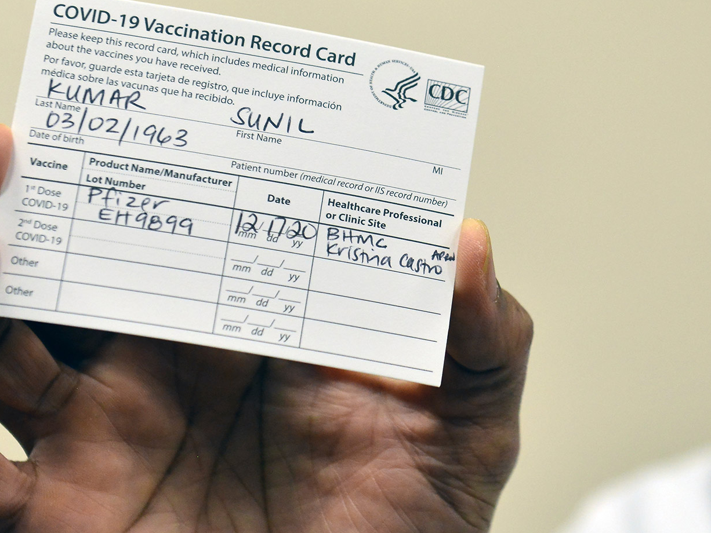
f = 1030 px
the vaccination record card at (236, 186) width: 10.0 cm.
